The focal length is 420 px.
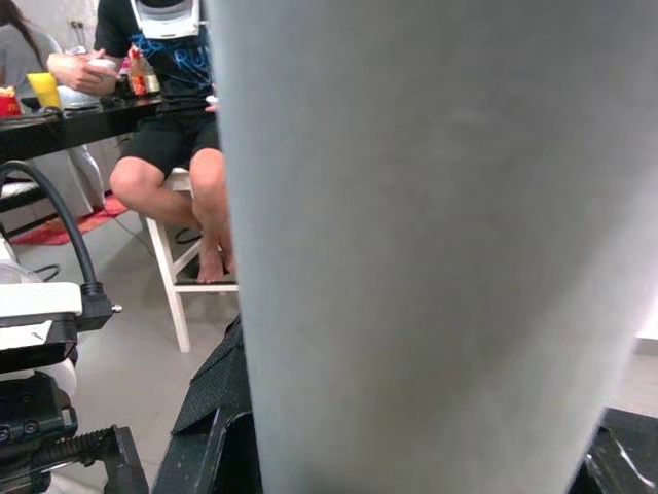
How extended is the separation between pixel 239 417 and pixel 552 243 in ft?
0.17

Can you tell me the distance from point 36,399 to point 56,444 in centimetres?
2.8

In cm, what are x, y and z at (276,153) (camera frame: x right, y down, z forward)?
(-0.5, -0.8, 3.7)

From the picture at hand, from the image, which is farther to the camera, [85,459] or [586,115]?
[85,459]

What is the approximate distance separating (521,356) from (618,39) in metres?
0.03

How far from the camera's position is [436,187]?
0.03 meters

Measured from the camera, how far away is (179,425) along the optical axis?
66 mm

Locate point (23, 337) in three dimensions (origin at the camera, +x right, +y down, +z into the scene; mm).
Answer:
(-122, 38, 163)

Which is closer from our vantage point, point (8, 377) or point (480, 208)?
point (480, 208)

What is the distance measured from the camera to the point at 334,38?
0.03 m

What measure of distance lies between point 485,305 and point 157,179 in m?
1.18

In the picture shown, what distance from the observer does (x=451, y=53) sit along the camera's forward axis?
31mm

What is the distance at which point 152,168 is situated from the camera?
1.09 m

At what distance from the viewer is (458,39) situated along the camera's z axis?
0.03 m

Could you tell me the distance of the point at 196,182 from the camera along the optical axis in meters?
1.11

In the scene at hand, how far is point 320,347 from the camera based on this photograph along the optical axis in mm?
44

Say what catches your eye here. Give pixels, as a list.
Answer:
- person [170,124]

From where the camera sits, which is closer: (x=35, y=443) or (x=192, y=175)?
(x=35, y=443)
